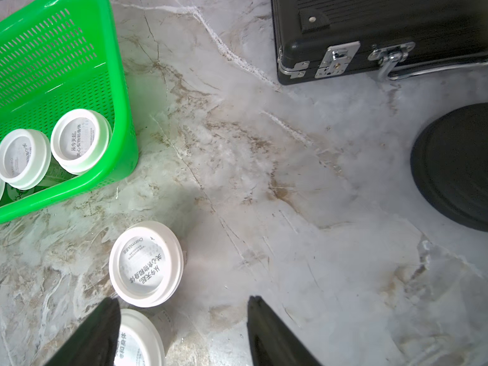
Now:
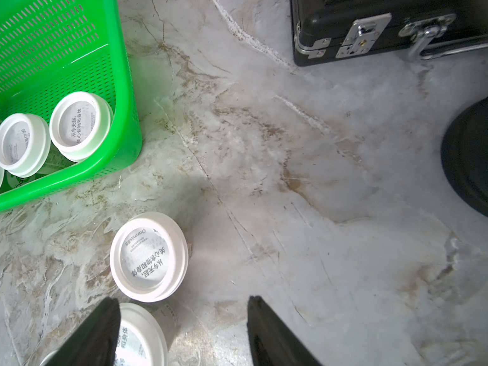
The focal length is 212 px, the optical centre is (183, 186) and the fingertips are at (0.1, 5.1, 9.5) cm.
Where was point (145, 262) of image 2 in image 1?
[143, 269]
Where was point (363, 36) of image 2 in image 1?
[337, 60]
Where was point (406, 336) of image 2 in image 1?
[387, 333]
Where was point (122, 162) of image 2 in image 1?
[120, 173]
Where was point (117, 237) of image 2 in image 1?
[116, 246]
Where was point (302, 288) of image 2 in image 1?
[291, 291]
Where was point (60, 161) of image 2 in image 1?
[59, 173]
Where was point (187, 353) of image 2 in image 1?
[184, 358]
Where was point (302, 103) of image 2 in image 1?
[287, 118]
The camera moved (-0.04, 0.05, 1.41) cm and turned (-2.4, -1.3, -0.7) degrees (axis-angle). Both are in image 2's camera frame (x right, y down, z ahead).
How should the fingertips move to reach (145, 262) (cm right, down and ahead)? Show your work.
In image 1: (143, 269)
Lens distortion: small
Without the rotation = (143, 269) rotated by (2.4, 1.3, 0.7) degrees = (148, 258)
Shift in y = 258 - 262 = -4 px, too small to triangulate
Depth by eye: about 19.1 cm
Right of the camera: about -3.4 cm
Down from the camera: about 6.4 cm
Offset = (right, down, depth) - fingertips = (-3.4, 6.4, 19.1) - (0.1, 5.1, 9.5) = (-3.5, 1.3, 9.6) cm
Would closing now pinch that exact spot? no
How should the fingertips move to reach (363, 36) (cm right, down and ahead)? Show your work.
In image 1: (337, 60)
Lens distortion: small
Without the rotation = (337, 60) rotated by (2.4, 1.3, 0.7) degrees = (350, 47)
Shift in x = 350 - 363 = -13 px
Pixels from centre = 350 - 183 = 167 px
Depth = (focal length * move right - pixels from centre * move ahead) / shift = (212 * (-0.04) - 167 * 1.41) / (-13) = (-8.48 - 235.47) / (-13) = -243.95 / (-13) = 18.8 cm
Right of the camera: about 16.1 cm
Down from the camera: about -12.5 cm
Offset = (right, down, depth) - fingertips = (16.1, -12.5, 18.8) - (0.1, 5.1, 9.5) = (16.0, -17.6, 9.3) cm
Would closing now pinch that exact spot? no
